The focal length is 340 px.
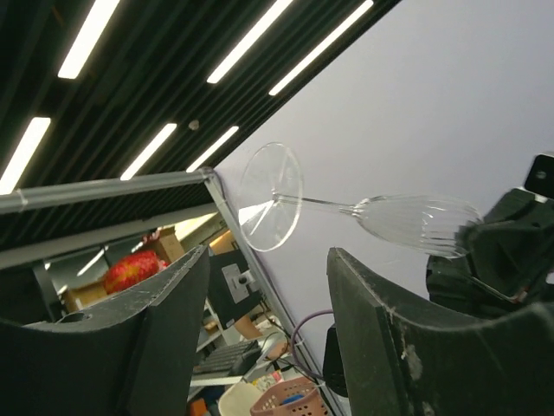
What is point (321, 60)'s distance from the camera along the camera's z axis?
10.985ft

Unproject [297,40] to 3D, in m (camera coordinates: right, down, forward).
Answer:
(0.212, -1.457, 2.874)

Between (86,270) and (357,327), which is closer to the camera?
(357,327)

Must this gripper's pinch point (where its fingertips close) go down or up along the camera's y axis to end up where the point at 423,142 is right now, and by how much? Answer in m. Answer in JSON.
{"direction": "up", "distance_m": 0.168}

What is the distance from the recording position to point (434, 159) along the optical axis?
0.726 meters

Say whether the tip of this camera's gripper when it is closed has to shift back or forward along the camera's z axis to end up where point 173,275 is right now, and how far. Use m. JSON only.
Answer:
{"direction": "back", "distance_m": 0.043}

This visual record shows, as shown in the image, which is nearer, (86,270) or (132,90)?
(132,90)

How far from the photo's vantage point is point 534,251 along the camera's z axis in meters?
0.296

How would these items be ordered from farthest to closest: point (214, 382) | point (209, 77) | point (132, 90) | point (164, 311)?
point (209, 77)
point (132, 90)
point (214, 382)
point (164, 311)

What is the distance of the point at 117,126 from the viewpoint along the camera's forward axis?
254.3 cm

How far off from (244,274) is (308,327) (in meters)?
0.246

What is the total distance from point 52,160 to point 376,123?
2.530 metres

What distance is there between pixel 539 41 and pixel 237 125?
3204mm

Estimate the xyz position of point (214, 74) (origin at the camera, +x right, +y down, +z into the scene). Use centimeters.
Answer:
(-45.5, -106.9, 264.8)

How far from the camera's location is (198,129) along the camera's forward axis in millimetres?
3281

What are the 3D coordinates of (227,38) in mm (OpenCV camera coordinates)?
(-318, -1217, 2376)

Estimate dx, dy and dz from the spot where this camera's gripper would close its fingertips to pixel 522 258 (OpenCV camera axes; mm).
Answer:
(221, 23, 145)

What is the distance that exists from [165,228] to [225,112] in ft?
5.525

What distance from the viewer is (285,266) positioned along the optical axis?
99.2cm

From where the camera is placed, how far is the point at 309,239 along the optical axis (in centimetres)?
93.1

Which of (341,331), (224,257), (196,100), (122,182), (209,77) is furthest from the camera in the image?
(196,100)

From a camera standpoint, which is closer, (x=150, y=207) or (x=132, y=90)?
(x=132, y=90)

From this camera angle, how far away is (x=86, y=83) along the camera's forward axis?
210.7 centimetres

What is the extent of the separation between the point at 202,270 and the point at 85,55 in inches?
82.21

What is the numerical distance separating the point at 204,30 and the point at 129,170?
1.564 meters

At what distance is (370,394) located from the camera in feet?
0.280

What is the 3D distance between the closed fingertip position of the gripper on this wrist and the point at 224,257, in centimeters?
93.8
